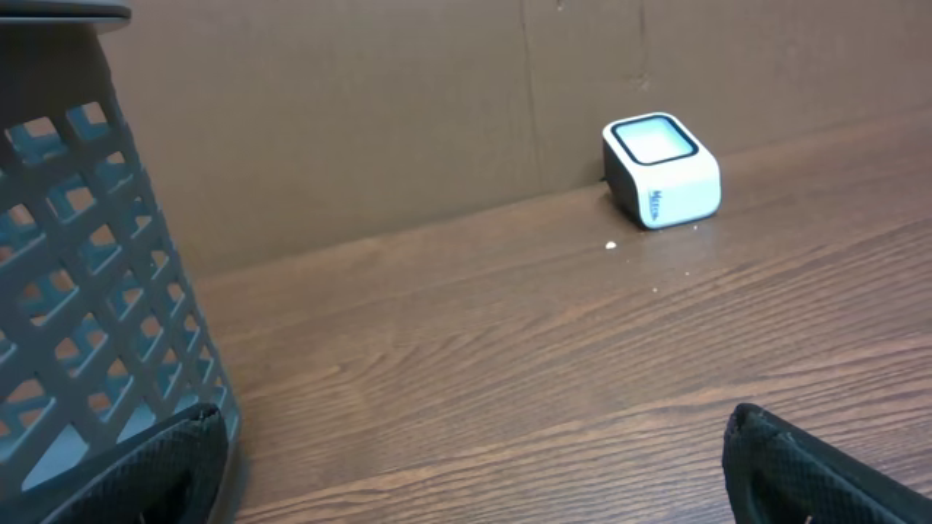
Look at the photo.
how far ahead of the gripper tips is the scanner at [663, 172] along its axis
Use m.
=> 0.399 meters
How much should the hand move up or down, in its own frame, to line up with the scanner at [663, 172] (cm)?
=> Down 5.5 centimeters
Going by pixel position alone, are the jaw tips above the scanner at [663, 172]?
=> No
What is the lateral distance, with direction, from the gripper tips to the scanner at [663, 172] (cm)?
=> Right 19.7 centimeters
